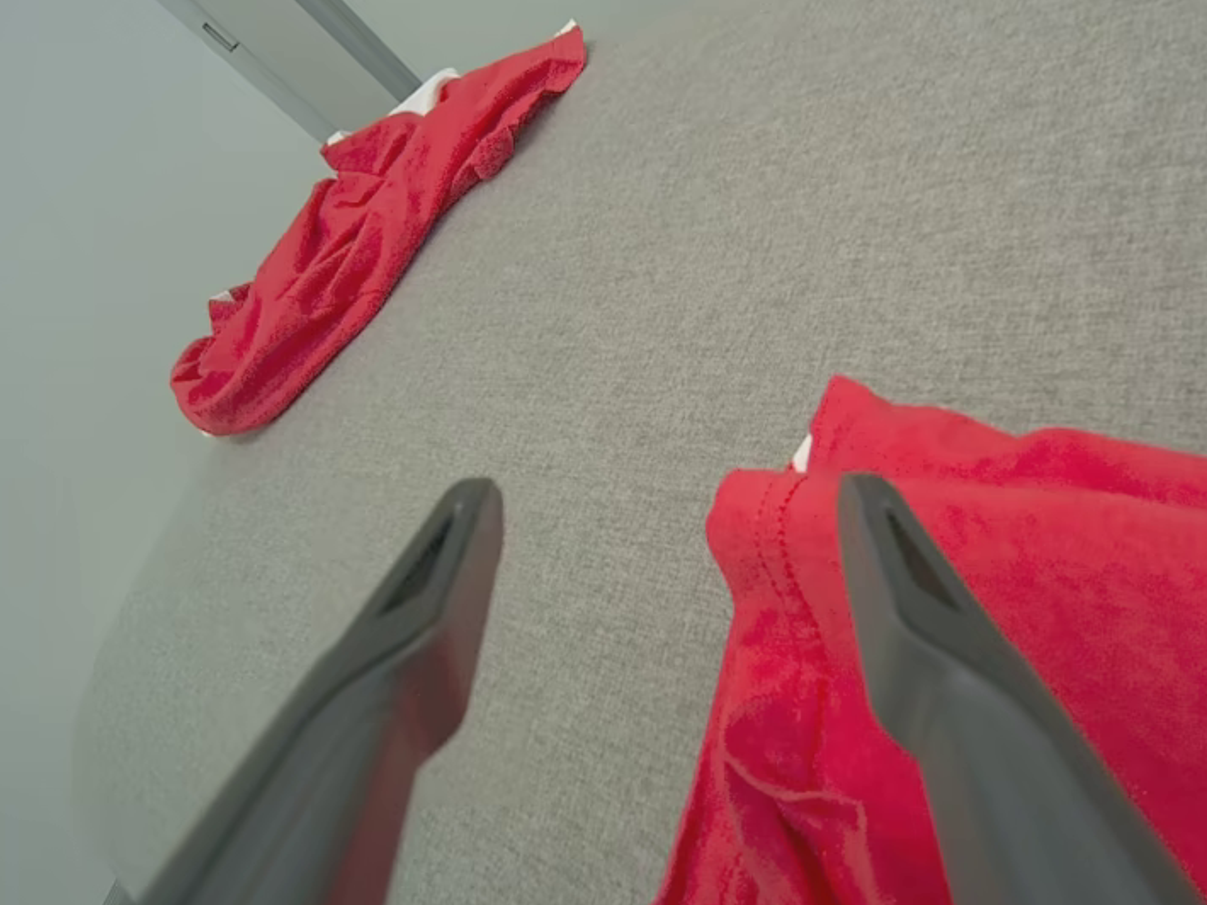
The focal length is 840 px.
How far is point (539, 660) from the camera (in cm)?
23.5
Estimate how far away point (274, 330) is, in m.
0.423
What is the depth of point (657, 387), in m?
0.257
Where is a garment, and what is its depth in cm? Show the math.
Location: (407, 167)
Edge pixels: (187, 418), (494, 62)
Apparent span = sqrt((494 - 187)^2 + (418 - 62)^2) = 470 px
Real span ≈ 25.2 cm
Depth = focal length * real span / apparent span = 840 * 25.2 / 470 = 45.0 cm
